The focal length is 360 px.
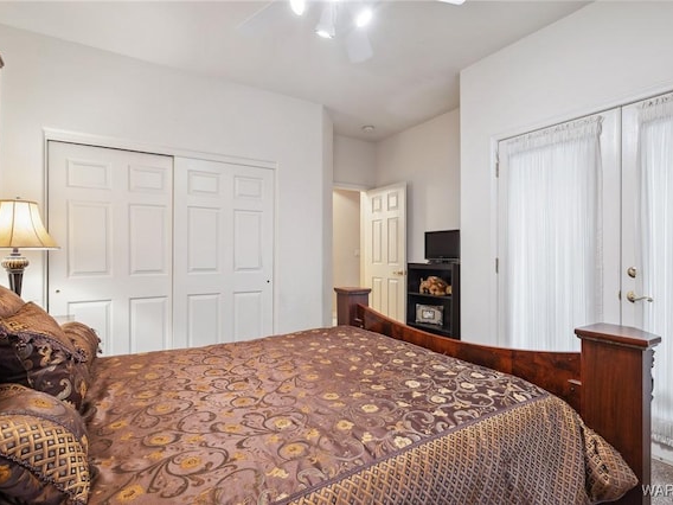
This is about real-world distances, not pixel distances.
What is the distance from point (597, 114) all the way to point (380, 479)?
2.69 m

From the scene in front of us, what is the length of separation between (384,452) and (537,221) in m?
2.45

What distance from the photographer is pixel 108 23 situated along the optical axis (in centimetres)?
257

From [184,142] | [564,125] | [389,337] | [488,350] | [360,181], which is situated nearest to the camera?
[488,350]

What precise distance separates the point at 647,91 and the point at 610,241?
905 mm

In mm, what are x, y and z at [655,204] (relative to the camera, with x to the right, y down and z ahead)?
(1894, -286, 2176)

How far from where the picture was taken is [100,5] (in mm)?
2387

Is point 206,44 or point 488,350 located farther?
point 206,44

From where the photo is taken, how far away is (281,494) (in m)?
0.74

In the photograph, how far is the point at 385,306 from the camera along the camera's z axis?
5003 millimetres

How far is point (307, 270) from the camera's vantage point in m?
3.98

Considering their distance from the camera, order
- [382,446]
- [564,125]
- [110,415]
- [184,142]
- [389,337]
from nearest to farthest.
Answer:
[382,446] → [110,415] → [389,337] → [564,125] → [184,142]

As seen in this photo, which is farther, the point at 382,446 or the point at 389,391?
the point at 389,391

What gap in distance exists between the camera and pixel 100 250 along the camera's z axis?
116 inches

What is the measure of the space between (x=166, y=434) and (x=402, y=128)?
4.65 metres

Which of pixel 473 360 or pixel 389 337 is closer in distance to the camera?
pixel 473 360

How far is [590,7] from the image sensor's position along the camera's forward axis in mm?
2413

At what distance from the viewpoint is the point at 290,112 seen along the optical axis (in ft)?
12.8

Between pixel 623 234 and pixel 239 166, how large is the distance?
3.17m

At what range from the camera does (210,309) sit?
3.45 metres

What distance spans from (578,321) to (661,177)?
102 centimetres

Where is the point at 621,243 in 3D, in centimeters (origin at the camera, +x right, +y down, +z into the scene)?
(179, -6, 230)

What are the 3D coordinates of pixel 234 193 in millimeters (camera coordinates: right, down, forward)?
(-1032, -591, 3597)
